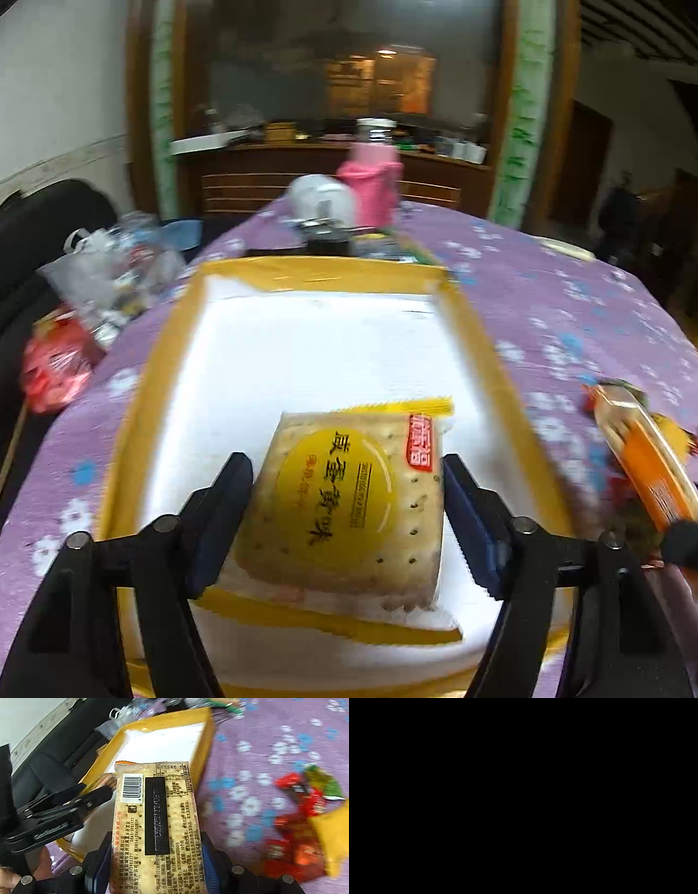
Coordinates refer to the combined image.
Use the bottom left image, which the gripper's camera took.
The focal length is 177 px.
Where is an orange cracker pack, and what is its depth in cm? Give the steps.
Position in the image: (157, 834)
Opposite edges: (112, 839), (200, 839)
Size in pixels = 200 − 112 = 88 px
Actual size ≈ 5.4 cm
Depth = focal length × actual size ÷ size in pixels = 177 × 5.4 ÷ 88 = 10.9 cm
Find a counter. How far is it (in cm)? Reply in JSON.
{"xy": [286, 716], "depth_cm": 25.4}
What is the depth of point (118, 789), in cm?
12.3
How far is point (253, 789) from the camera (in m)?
0.20
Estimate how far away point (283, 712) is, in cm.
26.5
